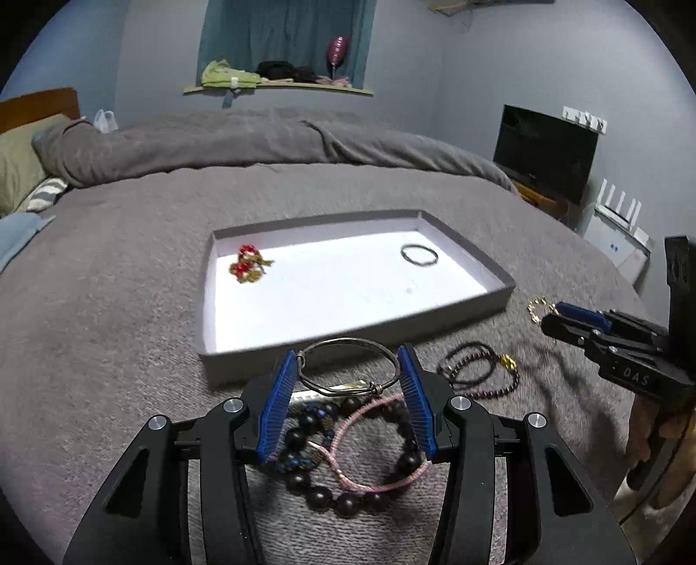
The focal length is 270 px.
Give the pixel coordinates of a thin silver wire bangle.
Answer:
[348,341]

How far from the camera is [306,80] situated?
185.5 centimetres

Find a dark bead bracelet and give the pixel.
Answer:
(331,496)

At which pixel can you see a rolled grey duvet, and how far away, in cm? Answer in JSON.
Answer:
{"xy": [261, 139], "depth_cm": 65.7}

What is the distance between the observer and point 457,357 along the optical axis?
0.662ft

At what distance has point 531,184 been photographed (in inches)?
49.88

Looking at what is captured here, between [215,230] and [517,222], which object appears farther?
[517,222]

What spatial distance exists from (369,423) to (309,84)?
242.0 cm

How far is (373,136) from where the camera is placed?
0.743 metres

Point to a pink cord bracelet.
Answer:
(366,483)

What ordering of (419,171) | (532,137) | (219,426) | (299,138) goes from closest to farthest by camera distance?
(219,426) → (299,138) → (419,171) → (532,137)

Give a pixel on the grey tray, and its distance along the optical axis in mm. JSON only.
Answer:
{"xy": [244, 365], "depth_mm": 159}

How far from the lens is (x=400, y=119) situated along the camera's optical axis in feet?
7.087

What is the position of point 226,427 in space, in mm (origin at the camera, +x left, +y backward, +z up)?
(35, -64, -40)

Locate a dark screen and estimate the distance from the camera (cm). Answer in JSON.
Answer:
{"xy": [544, 152], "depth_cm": 110.4}

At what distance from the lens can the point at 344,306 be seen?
0.815 ft

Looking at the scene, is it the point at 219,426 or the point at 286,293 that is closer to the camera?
the point at 219,426

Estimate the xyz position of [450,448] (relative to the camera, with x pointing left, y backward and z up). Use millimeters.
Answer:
(-28, -61, -45)

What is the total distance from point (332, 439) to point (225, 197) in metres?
0.463

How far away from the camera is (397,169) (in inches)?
29.67

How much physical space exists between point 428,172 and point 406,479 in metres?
0.838

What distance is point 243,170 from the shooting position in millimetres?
611

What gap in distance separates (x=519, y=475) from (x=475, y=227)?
1.538ft
